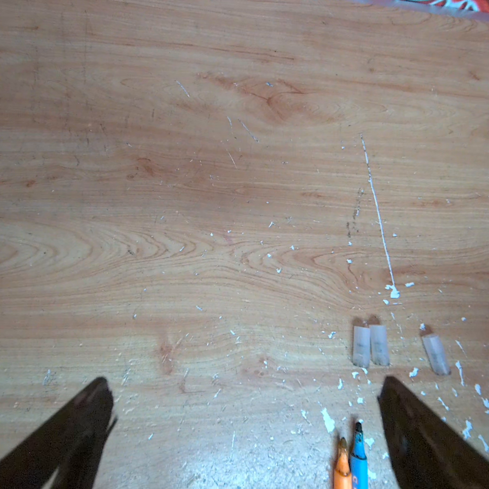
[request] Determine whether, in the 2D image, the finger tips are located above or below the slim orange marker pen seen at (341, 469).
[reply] above
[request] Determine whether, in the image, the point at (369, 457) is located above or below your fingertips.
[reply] below
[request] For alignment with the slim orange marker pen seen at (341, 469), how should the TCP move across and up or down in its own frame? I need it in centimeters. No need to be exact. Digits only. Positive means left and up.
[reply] [-9, -20]
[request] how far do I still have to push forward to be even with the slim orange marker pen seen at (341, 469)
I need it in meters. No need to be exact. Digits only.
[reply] 0.07
